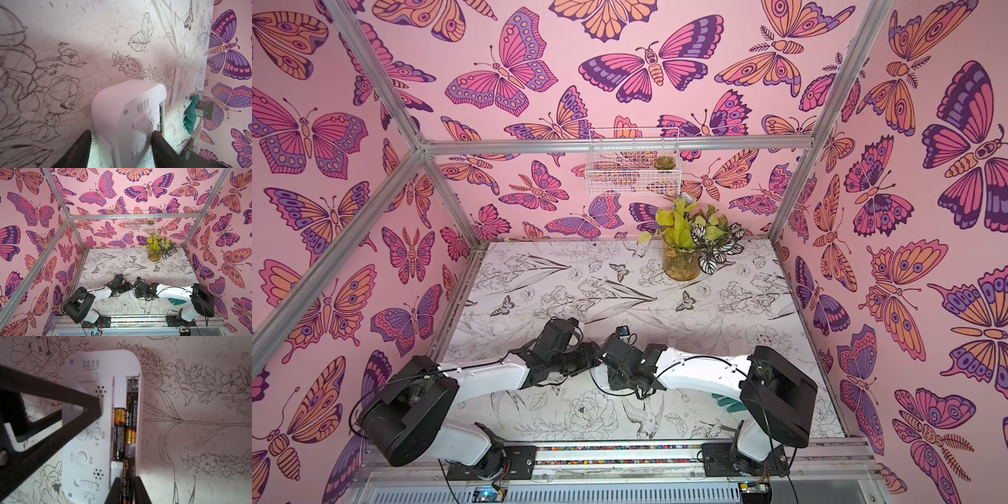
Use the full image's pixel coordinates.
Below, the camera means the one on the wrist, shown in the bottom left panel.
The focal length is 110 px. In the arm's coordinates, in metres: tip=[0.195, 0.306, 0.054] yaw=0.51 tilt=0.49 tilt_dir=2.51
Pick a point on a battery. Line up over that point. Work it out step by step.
Battery: pixel (126, 501)
Where the gripper would land: (127, 484)
Offset right in the picture ≈ 0.001 m
Offset up in the picture ≈ -0.010 m
Picture right, in the arm's axes = (cos(yaw), sin(yaw)) = (cos(0.51), sin(0.51)) = (0.873, 0.488)
Picture up, in the arm's axes = (-sin(yaw), cos(yaw)) = (-0.488, 0.873)
Move = offset right * picture right + offset up * picture up = 0.001 * (0.873, 0.488) + (-0.010) * (-0.488, 0.873) = (0.006, -0.008) m
Goal = tip + move = (0.195, 0.306) + (0.006, -0.008) = (0.201, 0.298) m
Length of the move = sqrt(0.006^2 + (-0.008)^2) = 0.010 m
Lined up before moving (within 0.02 m)? 0.010 < 0.02, so yes
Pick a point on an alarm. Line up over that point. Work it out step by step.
Alarm: pixel (91, 435)
Where the gripper would land: (127, 484)
Offset right in the picture ≈ -0.033 m
Offset up in the picture ≈ 0.041 m
Picture right, in the arm's axes = (cos(yaw), sin(yaw)) = (cos(0.51), sin(0.51)) = (0.873, 0.488)
Picture up, in the arm's axes = (-sin(yaw), cos(yaw)) = (-0.488, 0.873)
Move = offset right * picture right + offset up * picture up = -0.033 * (0.873, 0.488) + 0.041 * (-0.488, 0.873) = (-0.049, 0.020) m
Goal = tip + move = (0.195, 0.306) + (-0.049, 0.020) = (0.146, 0.326) m
Length of the move = sqrt((-0.049)^2 + 0.020^2) = 0.053 m
Lined up before moving (within 0.02 m)? 0.053 >= 0.02, so no
